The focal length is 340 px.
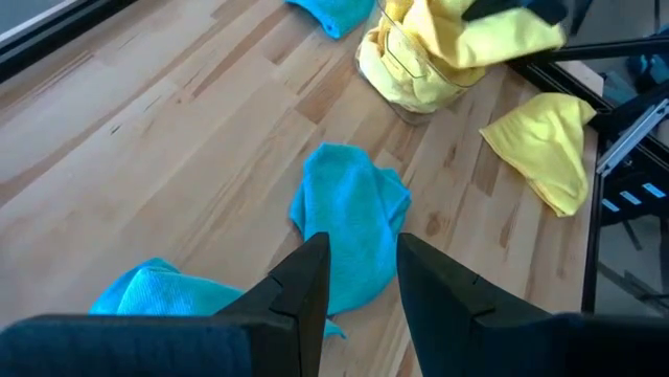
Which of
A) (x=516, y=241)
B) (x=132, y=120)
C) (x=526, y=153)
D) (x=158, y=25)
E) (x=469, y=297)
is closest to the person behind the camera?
(x=469, y=297)

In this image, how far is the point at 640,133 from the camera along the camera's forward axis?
0.602 metres

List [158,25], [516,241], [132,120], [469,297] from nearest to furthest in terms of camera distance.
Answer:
[469,297] < [132,120] < [158,25] < [516,241]

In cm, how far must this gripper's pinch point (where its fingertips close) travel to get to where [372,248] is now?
27.3

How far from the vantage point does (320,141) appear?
434 millimetres

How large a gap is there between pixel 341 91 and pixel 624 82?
2.853 meters

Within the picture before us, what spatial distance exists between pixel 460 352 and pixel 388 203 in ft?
1.136

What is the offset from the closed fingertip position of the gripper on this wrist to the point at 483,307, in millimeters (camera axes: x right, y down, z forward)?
(17, 2, -48)

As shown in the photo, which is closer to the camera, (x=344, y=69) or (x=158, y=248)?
(x=158, y=248)

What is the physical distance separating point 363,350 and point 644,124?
0.638 metres

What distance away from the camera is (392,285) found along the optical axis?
39.3 cm

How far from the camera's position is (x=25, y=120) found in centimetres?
32.7

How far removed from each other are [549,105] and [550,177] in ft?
0.483

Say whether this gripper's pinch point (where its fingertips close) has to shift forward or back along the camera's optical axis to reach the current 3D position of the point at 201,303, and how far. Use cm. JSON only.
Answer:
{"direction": "forward", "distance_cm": 16.0}

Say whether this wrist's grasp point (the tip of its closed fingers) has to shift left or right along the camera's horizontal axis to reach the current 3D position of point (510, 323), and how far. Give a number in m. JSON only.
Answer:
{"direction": "right", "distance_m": 0.019}

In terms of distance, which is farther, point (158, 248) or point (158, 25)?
point (158, 25)

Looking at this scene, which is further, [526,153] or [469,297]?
[526,153]

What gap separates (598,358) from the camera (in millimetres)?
36

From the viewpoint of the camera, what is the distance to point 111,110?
1.177 feet

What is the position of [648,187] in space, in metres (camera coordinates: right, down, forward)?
(0.650, -0.008, 0.698)

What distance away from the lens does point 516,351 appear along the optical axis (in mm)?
48

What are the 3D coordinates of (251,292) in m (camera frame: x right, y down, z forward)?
(-0.017, 0.020, 0.066)

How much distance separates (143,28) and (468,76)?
16.31 inches

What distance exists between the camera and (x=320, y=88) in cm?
46.8

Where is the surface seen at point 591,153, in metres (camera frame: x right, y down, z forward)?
(0.480, -0.072, 0.633)

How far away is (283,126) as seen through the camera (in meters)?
0.425

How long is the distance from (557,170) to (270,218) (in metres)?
0.460
